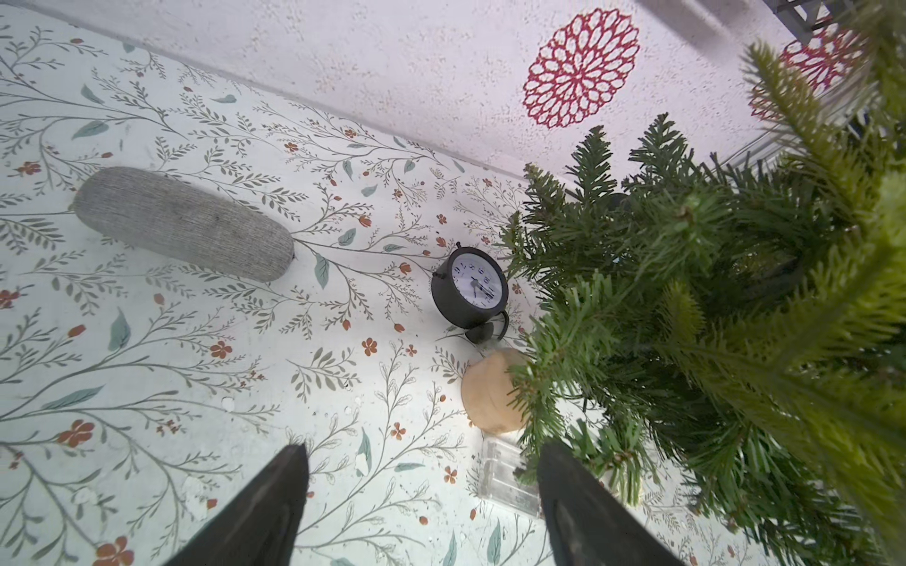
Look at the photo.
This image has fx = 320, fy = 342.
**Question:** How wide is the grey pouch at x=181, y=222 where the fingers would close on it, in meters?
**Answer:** 0.061 m

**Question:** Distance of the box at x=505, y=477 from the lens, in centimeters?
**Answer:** 31.4 cm

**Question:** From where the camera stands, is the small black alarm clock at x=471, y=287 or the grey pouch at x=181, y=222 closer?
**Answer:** The grey pouch

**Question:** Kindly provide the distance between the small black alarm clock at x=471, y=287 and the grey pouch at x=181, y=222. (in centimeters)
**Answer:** 27.2 cm

